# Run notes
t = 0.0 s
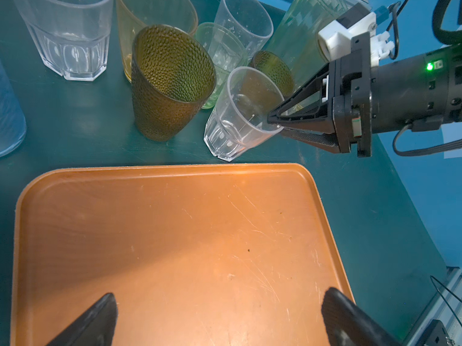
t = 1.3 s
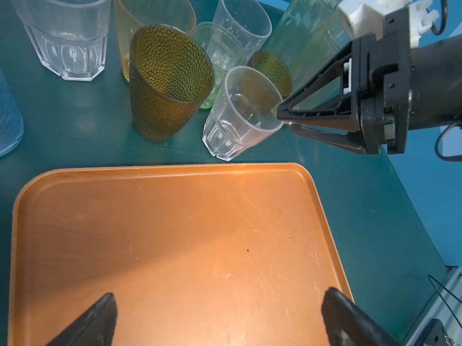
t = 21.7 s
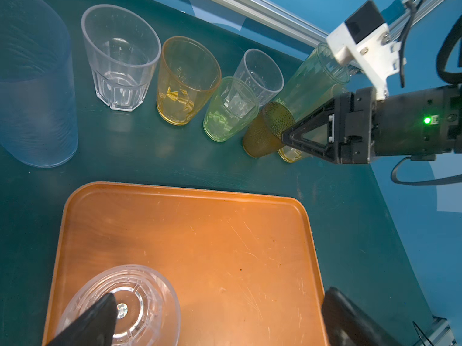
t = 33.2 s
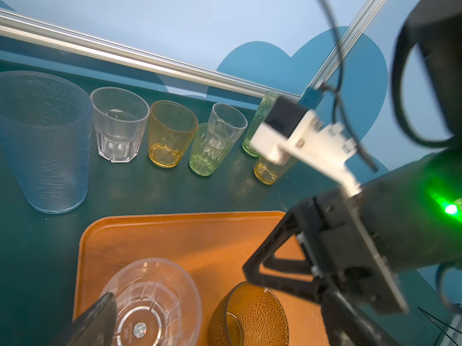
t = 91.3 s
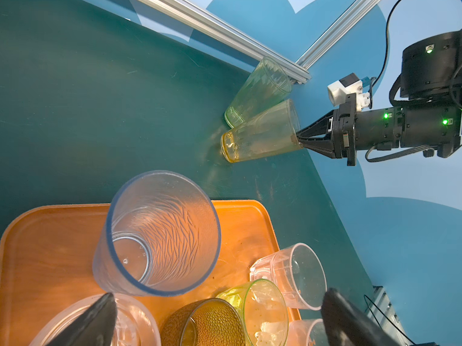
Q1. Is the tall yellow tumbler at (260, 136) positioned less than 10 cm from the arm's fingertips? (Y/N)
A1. N

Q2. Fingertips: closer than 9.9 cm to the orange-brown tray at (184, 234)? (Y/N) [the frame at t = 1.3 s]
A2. N

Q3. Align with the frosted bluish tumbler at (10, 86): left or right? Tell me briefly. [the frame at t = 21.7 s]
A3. The frosted bluish tumbler at (10, 86)? left.

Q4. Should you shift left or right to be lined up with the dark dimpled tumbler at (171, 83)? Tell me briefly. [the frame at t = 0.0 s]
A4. Left, I think.

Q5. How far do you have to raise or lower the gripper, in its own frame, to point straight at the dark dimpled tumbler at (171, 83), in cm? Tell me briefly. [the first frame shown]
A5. 7.7 cm up in the wrist view.

